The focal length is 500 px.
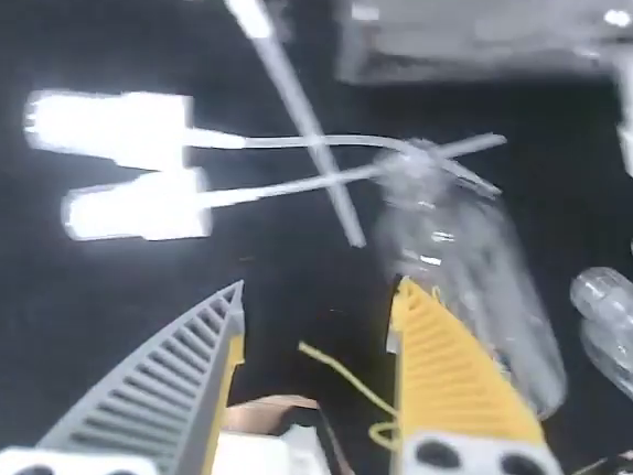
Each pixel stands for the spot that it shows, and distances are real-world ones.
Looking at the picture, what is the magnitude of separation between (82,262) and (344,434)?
0.143 m

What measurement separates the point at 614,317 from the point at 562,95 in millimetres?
98

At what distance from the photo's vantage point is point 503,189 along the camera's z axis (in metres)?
0.202

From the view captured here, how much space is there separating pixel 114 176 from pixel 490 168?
0.493 ft

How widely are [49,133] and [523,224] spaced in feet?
0.633

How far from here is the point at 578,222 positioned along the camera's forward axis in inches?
8.13

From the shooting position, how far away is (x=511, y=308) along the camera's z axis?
0.219 meters

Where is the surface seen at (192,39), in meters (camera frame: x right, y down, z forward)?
(-0.046, -0.073, 0.184)

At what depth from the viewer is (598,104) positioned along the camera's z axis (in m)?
0.191

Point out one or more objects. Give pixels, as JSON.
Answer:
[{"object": "clear bottle", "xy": [460, 266]}]

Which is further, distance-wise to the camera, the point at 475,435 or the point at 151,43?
the point at 151,43

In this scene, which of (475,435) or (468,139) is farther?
(468,139)

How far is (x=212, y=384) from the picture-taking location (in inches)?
4.03

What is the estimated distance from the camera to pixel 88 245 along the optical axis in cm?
20.8

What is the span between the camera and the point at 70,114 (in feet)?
0.628

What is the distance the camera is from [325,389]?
0.233 m

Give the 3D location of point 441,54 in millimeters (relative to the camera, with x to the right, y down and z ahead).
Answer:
(46, -68, 184)
